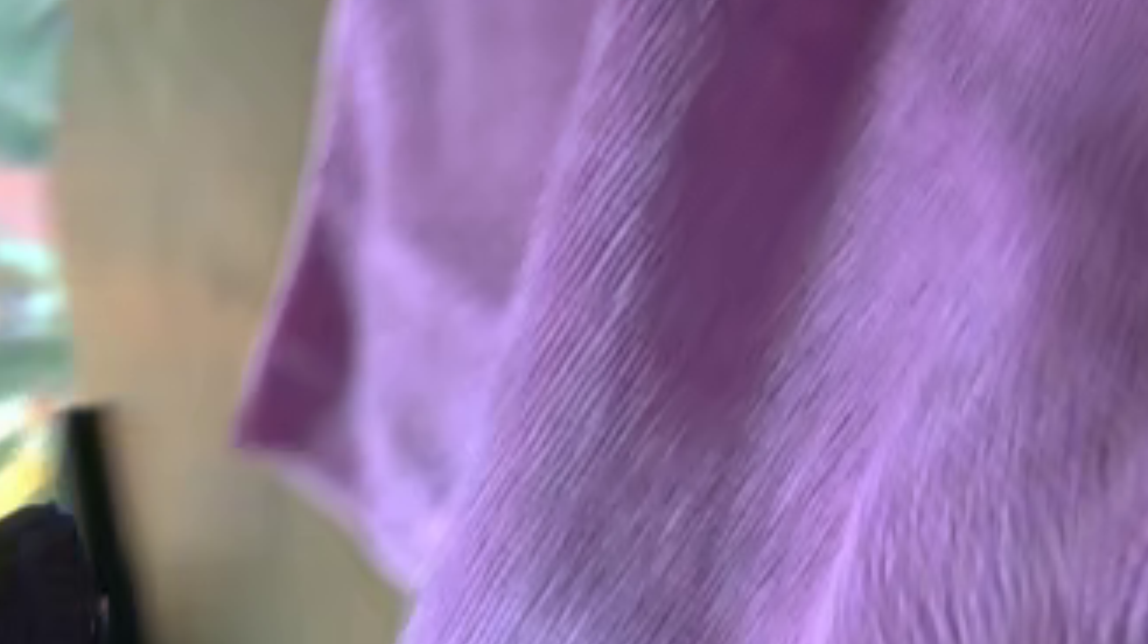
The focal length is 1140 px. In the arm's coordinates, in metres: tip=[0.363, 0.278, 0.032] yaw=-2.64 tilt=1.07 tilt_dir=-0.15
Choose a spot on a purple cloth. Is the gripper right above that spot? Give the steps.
Purple cloth: pixel (848, 159)
Spot straight below the gripper: (889, 552)
Error right in the image ≈ -0.011 m
Error up in the image ≈ 0.042 m
Image right, in the arm's axes = (cos(yaw), sin(yaw)) = (cos(-2.64), sin(-2.64)) = (-0.877, -0.481)
Image up, in the arm's axes = (-sin(yaw), cos(yaw)) = (0.481, -0.877)
Move = error right × image right + error up × image up = -0.011 × (-0.877, -0.481) + 0.042 × (0.481, -0.877) = (0.030, -0.032) m
Goal = tip + move = (0.363, 0.278) + (0.030, -0.032) = (0.393, 0.246) m
Length of the move = √(0.030² + (-0.032)²) = 0.044 m
Lined up (within 0.02 m)? 0.044 ≥ 0.02, so no
